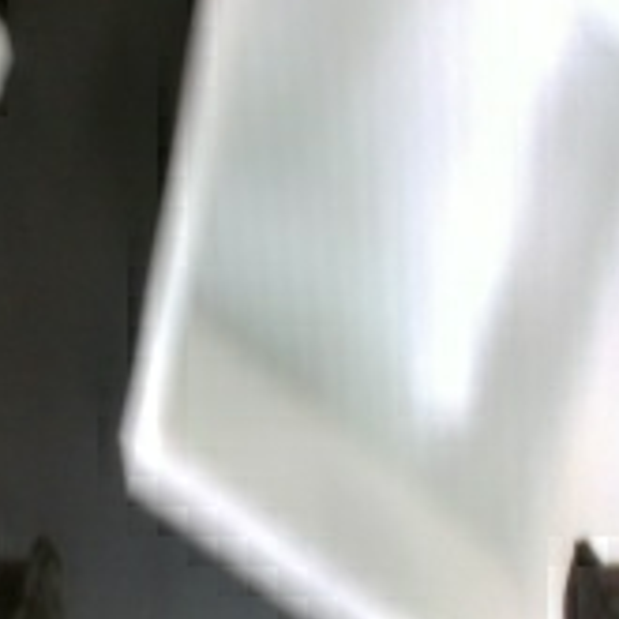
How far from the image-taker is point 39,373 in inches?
6.15

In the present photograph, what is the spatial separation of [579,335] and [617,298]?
0.035 feet

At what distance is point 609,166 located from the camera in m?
0.15

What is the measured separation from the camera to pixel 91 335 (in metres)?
0.15

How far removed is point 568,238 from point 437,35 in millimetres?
45

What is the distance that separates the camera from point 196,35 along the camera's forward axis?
0.14m

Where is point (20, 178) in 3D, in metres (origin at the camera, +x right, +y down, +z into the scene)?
(-0.073, -0.019, 0.147)

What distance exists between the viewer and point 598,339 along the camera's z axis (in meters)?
0.16

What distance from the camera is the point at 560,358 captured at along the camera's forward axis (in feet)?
0.53

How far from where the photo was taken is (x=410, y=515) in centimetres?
16.7

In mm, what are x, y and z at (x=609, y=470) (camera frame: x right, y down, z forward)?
(82, 25, 167)

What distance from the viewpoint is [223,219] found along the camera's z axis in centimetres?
15.1

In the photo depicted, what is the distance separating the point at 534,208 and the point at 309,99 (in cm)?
5.9

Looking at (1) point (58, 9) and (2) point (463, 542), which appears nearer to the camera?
(1) point (58, 9)

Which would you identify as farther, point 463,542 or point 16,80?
point 463,542

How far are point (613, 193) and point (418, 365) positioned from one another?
54 millimetres

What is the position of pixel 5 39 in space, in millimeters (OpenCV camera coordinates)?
(-73, -36, 139)

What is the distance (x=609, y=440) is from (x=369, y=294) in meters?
0.07

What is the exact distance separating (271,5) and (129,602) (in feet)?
0.34

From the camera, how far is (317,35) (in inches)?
5.64
